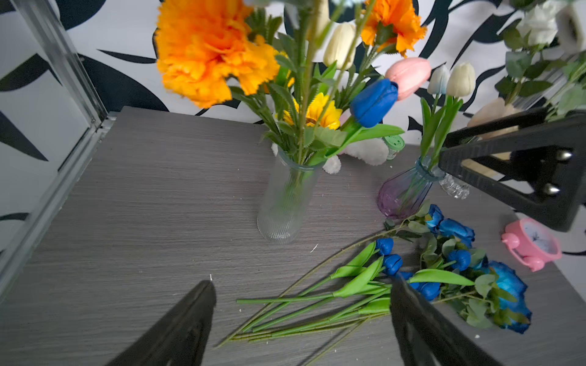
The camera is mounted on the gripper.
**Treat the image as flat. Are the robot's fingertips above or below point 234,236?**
Below

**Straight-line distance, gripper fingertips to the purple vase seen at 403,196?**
Approximately 40.9 centimeters

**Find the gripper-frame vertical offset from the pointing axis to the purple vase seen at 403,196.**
14.5 centimeters down

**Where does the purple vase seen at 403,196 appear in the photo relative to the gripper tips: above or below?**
Above

